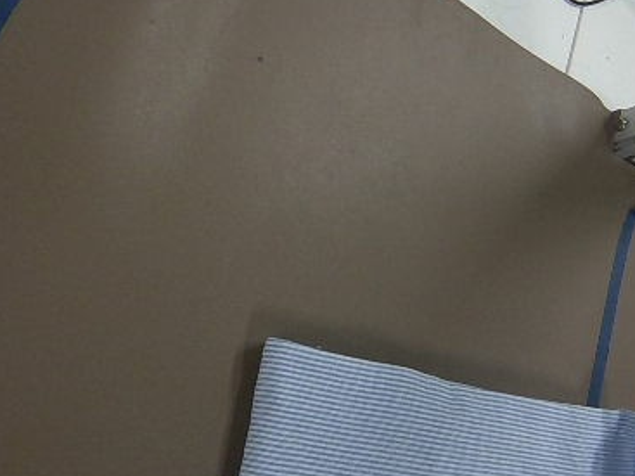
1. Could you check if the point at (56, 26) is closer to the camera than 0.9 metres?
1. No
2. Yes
2. Yes
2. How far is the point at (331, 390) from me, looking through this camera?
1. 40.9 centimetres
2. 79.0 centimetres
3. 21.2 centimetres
1. 40.9 centimetres
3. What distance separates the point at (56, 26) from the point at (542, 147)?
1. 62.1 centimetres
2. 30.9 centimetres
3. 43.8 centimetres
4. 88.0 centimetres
2. 30.9 centimetres
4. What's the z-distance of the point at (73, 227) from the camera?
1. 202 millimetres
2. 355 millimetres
2. 355 millimetres
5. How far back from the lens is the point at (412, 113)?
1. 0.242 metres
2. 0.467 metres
2. 0.467 metres
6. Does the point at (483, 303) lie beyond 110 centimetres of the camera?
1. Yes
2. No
2. No
